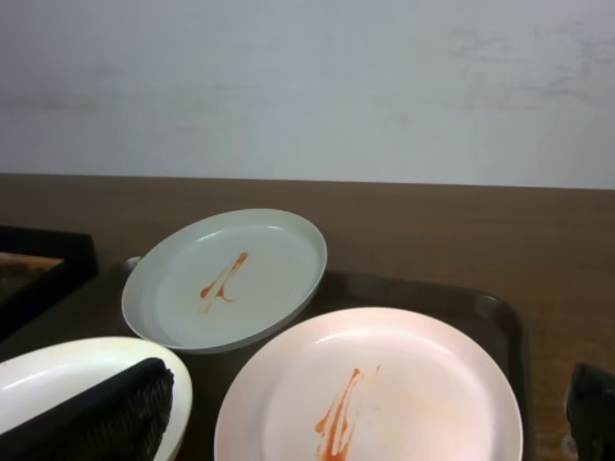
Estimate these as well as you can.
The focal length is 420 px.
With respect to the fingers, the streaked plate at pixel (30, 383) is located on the left.
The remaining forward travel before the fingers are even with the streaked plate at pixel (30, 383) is 15 cm.
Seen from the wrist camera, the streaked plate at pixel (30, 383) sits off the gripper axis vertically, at 16 cm down.
